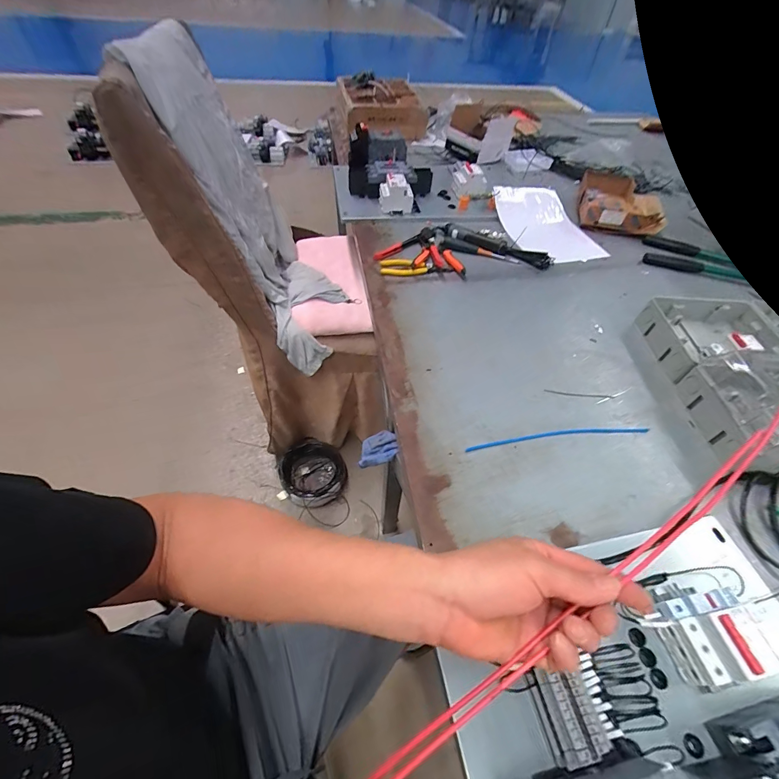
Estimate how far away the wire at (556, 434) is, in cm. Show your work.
Endpoints: (469, 447), (644, 427)
True size ≈ 27.2 cm
Apparent size = √((644 - 469)² + (447 - 427)²) = 176 px
Focal length ≈ 370 px
Distance from the camera = focal length × true size / apparent size = 370 × 27.2 / 176 = 57.2 cm
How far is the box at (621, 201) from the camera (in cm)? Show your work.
Endpoints: (577, 200), (665, 214)
True size ≈ 24.6 cm
Apparent size = √((665 - 577)² + (214 - 200)²) = 89 px
Distance from the camera = focal length × true size / apparent size = 370 × 24.6 / 89 = 102.3 cm
